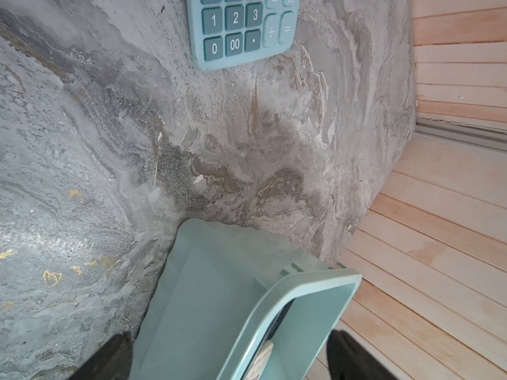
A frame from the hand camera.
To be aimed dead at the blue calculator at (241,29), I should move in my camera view up.
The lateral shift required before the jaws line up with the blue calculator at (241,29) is 1.0 cm to the right.
